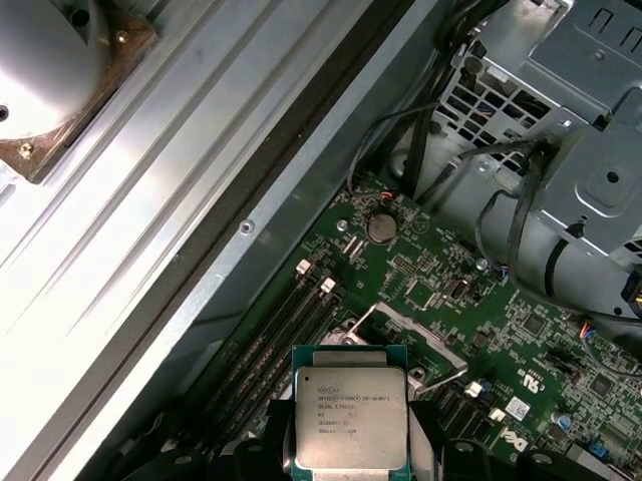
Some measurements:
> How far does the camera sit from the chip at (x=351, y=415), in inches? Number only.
5.5
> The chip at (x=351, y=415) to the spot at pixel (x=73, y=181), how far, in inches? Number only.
11.3
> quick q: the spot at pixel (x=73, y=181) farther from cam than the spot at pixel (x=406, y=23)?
Yes.
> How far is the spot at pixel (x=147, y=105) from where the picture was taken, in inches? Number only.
12.4
